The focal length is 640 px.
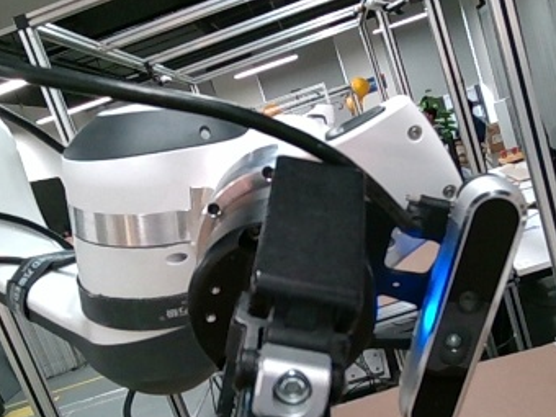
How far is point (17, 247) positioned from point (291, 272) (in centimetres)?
30.2

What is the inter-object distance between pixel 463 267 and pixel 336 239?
0.07 m

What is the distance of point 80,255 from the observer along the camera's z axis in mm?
322

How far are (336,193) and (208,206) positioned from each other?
0.243 ft

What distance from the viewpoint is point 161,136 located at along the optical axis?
0.29 metres

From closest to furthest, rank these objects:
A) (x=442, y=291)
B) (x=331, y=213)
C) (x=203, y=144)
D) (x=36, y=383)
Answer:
1. (x=331, y=213)
2. (x=442, y=291)
3. (x=203, y=144)
4. (x=36, y=383)

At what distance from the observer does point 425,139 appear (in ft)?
0.81

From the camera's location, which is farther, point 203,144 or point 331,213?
point 203,144

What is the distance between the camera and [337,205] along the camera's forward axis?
0.18 metres

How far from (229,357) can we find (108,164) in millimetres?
142

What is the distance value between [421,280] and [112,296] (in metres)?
0.16

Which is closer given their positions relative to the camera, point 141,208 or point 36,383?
point 141,208

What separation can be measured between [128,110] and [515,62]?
1090 millimetres

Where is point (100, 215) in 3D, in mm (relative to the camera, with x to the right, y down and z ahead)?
(-82, 4, 302)

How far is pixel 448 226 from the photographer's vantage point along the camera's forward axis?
216 millimetres

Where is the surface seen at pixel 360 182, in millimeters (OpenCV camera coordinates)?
(25, -8, 192)

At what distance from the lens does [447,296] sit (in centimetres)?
21.3

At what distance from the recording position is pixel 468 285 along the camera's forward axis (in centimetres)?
21.1

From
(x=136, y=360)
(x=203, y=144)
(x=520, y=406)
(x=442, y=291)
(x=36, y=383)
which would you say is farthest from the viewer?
(x=36, y=383)

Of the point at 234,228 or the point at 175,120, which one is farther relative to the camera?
the point at 175,120

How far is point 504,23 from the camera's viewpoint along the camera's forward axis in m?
1.22

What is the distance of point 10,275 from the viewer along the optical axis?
384 millimetres

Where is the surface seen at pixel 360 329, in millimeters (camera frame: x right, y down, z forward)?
(26, 39, 197)
